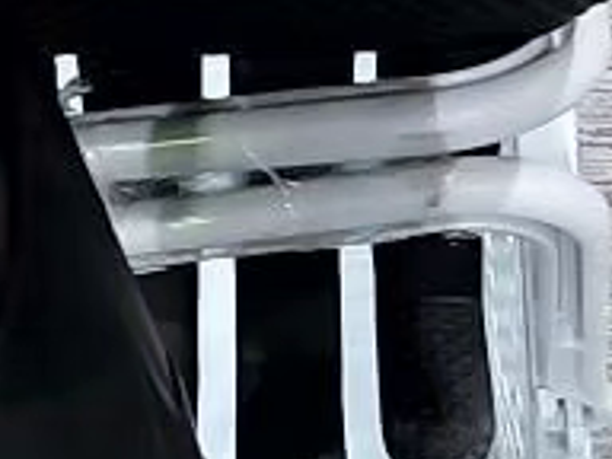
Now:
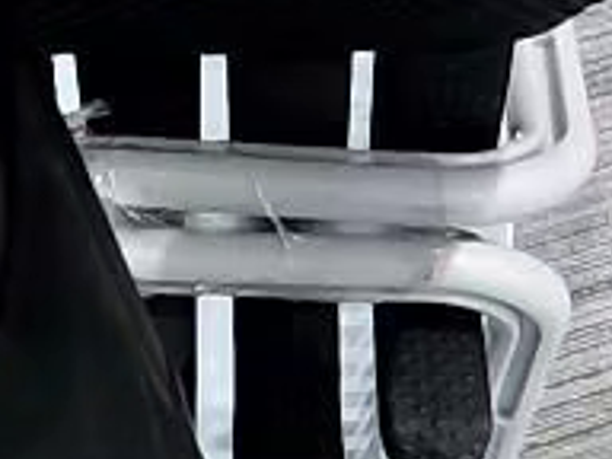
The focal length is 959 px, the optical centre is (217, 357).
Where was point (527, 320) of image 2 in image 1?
moved
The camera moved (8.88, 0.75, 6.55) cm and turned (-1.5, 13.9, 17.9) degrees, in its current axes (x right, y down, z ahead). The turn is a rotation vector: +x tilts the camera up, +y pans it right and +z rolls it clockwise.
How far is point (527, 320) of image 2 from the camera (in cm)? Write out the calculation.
In image 1: it moved, so can't triangulate
Depth ≈ 11.7 cm
